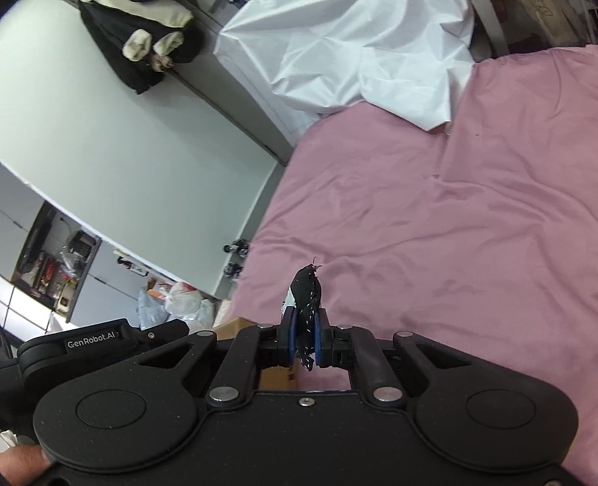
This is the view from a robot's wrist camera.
**Question:** What's the range from the camera to the spot at pixel x=281, y=464?
**Answer:** 4 centimeters.

**Question:** Where along the depth axis is the spot at pixel x=366, y=383, counting from the camera?
**Answer:** 6 centimeters.

**Question:** Of the spot at pixel x=401, y=210 and the spot at pixel x=185, y=132, which lies nearer to the camera?
**Answer:** The spot at pixel x=401, y=210.

**Question:** The spot at pixel x=221, y=285 is how far from the camera?
**Answer:** 143 centimeters.

**Question:** What's the camera depth reading for the spot at pixel x=231, y=123?
**Answer:** 148 centimeters.

**Question:** The spot at pixel x=161, y=280 — depth?
**Answer:** 162 centimeters.

**Question:** Let me check the distance from the spot at pixel x=231, y=123 to the spot at pixel x=221, y=285.
**Answer:** 92 centimeters.

